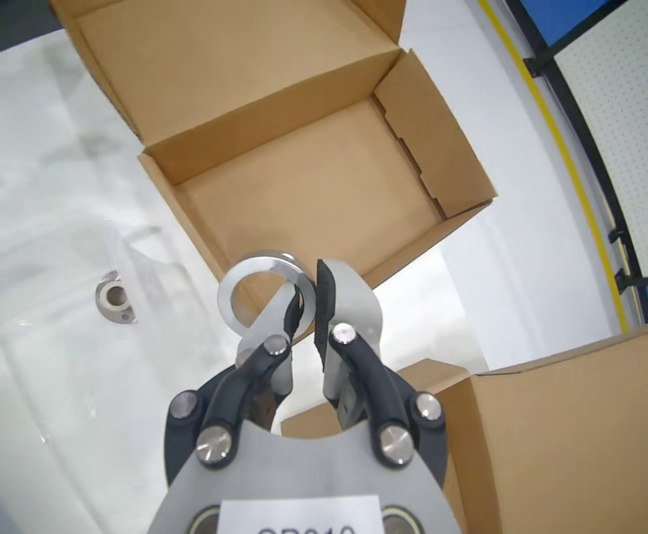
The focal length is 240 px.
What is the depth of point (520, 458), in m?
0.242
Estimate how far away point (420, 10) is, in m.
1.198
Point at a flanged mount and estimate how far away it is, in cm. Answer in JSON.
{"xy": [115, 303], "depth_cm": 24.5}
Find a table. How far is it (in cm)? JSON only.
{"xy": [61, 202], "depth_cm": 24.0}
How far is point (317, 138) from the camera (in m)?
0.311
